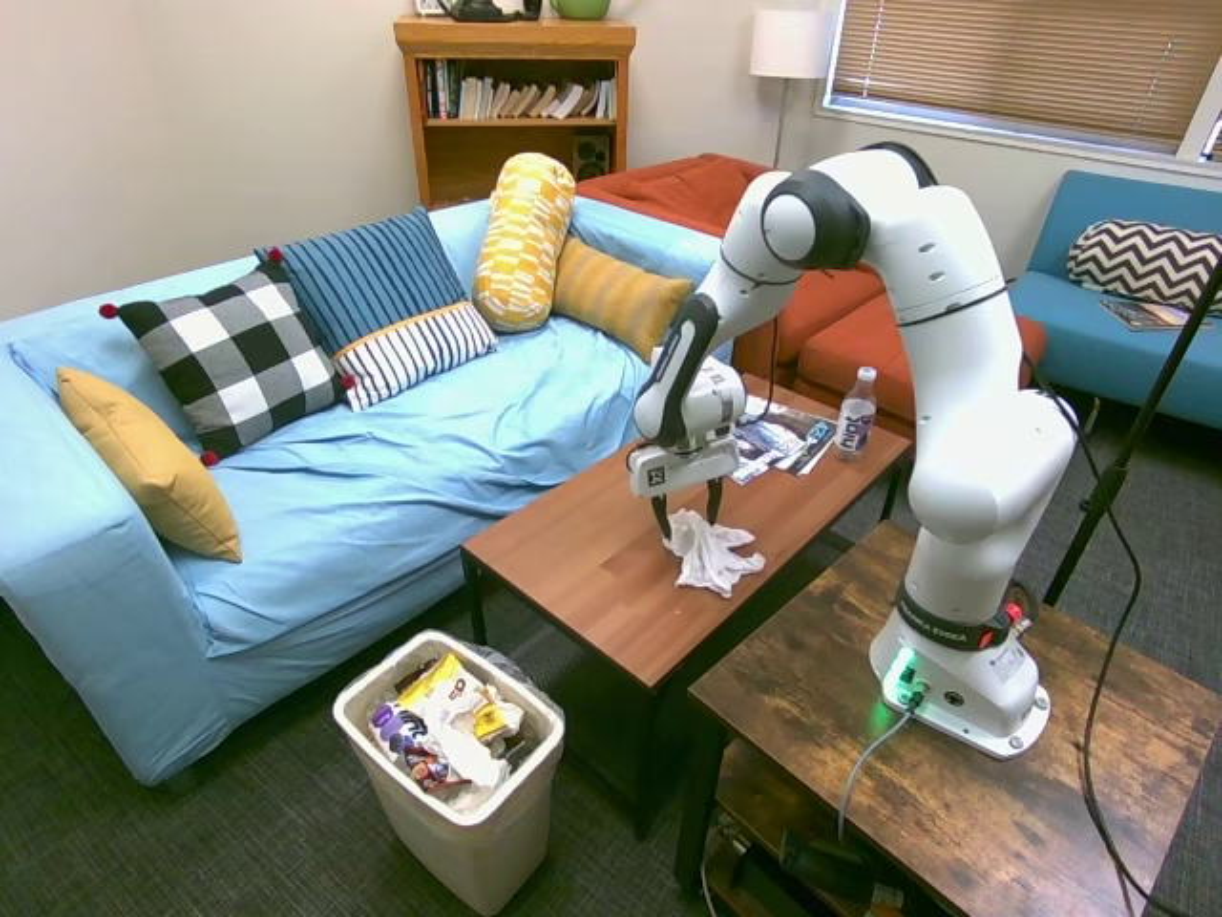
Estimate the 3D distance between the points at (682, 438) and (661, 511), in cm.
22.7
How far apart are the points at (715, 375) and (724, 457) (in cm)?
21.1
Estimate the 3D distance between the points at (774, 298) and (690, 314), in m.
0.110
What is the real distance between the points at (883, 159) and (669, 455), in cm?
58.0
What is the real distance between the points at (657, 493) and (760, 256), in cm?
47.8
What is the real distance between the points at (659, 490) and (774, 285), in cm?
43.9
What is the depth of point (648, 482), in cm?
126.0
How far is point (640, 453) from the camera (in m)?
1.253
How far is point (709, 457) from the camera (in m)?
1.294
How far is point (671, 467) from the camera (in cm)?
127.0
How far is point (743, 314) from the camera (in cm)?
97.6
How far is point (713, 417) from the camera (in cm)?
112.1
